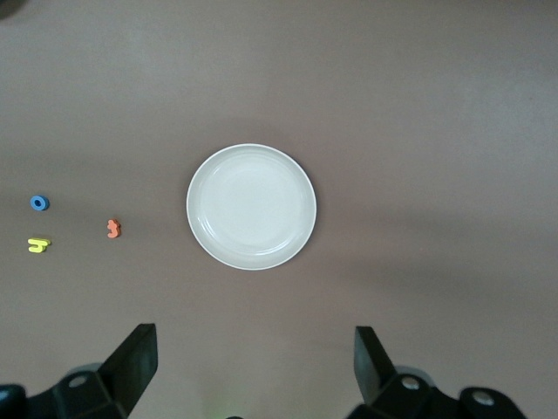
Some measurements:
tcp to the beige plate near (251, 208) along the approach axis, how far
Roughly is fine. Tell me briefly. 38 cm from the fingertips.
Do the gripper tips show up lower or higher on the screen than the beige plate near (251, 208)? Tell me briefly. In the picture, the gripper tips appear lower than the beige plate near (251, 208).
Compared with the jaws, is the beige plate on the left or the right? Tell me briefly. Easy: left.
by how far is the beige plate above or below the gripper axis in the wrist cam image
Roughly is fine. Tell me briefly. Target offset 2 cm up.
